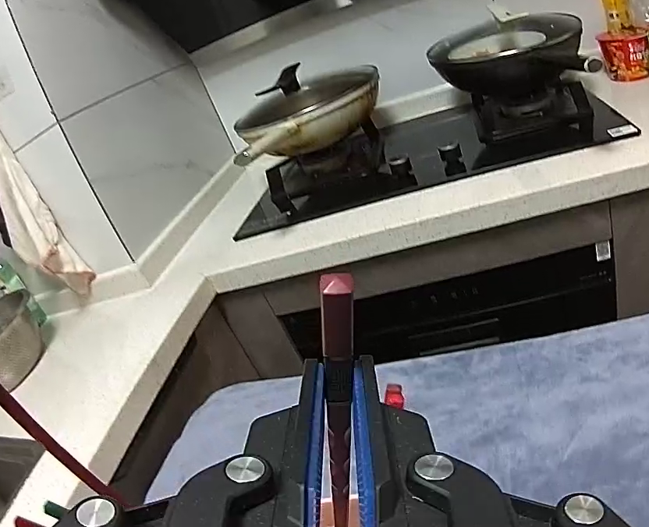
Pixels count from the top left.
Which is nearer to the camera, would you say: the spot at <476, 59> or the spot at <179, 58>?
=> The spot at <476, 59>
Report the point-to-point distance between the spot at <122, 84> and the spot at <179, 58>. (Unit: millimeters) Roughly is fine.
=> 281 mm
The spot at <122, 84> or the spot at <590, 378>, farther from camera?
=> The spot at <122, 84>
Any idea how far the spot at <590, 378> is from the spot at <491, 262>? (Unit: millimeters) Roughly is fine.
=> 347 mm
